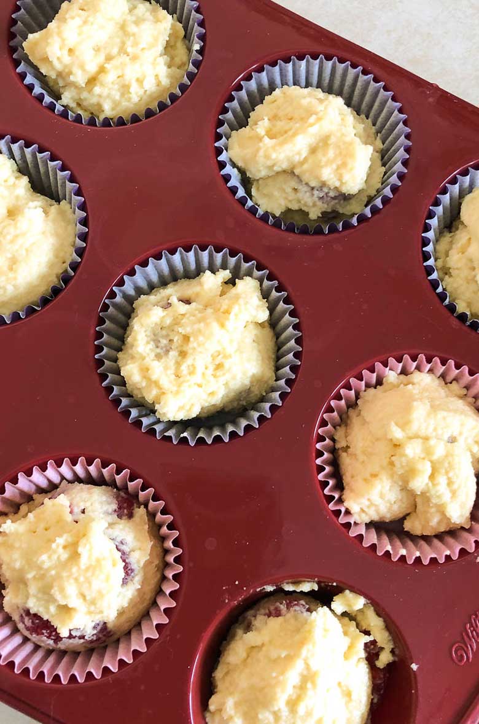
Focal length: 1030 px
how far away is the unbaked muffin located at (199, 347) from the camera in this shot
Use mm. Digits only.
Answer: 342
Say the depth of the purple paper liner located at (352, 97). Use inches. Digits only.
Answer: 15.1
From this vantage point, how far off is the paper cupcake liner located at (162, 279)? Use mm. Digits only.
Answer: 371
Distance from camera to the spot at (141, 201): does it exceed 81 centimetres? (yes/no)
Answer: no
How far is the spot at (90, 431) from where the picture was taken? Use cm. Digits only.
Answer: 34.6
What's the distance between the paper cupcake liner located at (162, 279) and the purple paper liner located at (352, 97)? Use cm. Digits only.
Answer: 9.9
